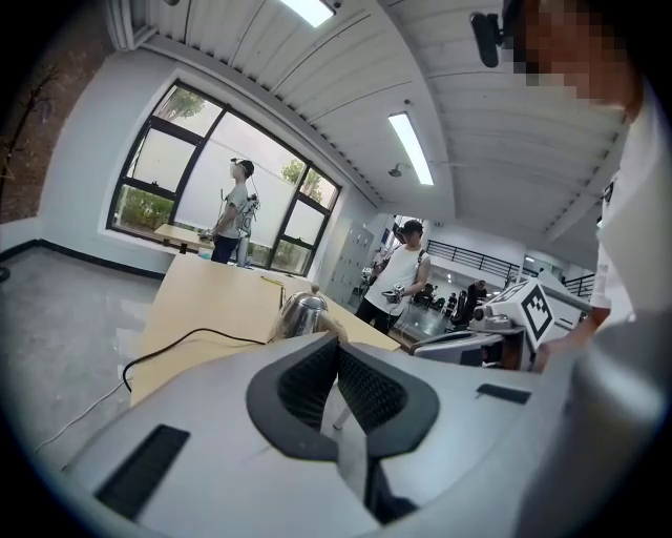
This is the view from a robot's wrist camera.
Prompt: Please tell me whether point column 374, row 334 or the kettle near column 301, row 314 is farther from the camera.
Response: Point column 374, row 334

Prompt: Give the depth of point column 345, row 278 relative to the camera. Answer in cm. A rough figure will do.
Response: 328 cm

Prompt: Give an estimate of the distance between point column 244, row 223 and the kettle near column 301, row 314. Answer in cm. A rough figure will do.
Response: 152 cm

